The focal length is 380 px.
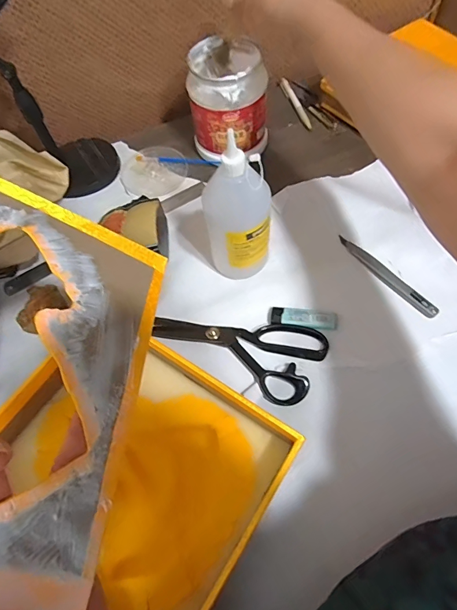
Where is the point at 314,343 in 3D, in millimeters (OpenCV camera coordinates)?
(101, 45, 449)

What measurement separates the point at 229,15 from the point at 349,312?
1.286 ft

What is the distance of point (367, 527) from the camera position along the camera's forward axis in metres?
0.364

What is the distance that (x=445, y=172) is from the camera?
0.285m

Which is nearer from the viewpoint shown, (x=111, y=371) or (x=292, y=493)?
(x=111, y=371)

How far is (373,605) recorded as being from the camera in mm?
239

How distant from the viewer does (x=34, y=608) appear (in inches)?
6.99

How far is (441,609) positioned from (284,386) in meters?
0.245

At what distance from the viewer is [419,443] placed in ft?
1.300

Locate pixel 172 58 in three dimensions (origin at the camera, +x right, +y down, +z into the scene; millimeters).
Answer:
(-92, -403, 624)

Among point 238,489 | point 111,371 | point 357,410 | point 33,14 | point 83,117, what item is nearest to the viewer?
point 111,371

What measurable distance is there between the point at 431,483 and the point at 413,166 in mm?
299

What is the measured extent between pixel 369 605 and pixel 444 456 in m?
0.199

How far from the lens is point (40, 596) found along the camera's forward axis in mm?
180

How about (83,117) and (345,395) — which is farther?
(83,117)

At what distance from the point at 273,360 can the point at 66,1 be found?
0.568m

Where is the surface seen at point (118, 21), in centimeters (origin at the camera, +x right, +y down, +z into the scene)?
(-16.2, -42.0, 56.5)

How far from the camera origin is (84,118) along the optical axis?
0.656 metres

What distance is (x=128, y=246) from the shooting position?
0.298 metres

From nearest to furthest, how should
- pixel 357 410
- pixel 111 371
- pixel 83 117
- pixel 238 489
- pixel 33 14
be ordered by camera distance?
pixel 111 371 → pixel 238 489 → pixel 357 410 → pixel 33 14 → pixel 83 117

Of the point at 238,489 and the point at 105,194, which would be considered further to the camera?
the point at 105,194

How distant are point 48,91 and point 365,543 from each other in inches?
29.30

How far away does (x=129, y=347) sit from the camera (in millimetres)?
258
